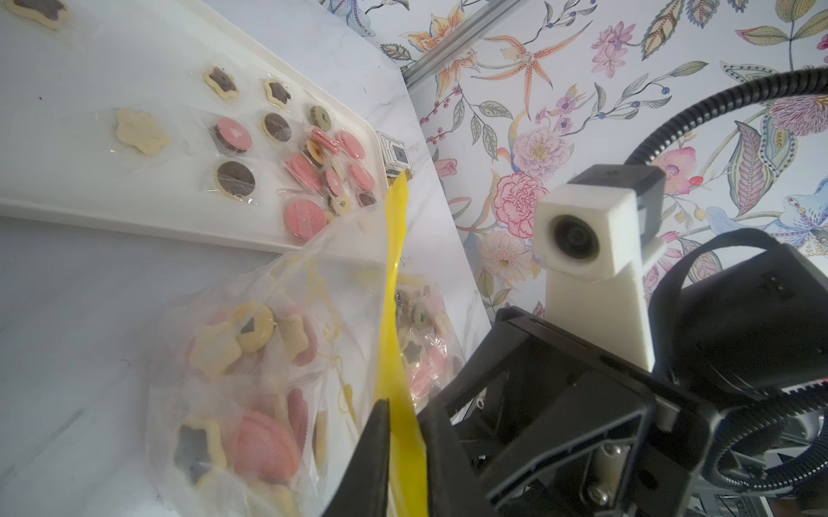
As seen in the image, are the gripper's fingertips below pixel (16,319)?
yes

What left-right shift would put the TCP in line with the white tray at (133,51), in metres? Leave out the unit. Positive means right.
-0.217

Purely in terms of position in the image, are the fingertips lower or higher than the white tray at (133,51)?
lower

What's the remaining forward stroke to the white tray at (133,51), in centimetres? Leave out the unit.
20.8

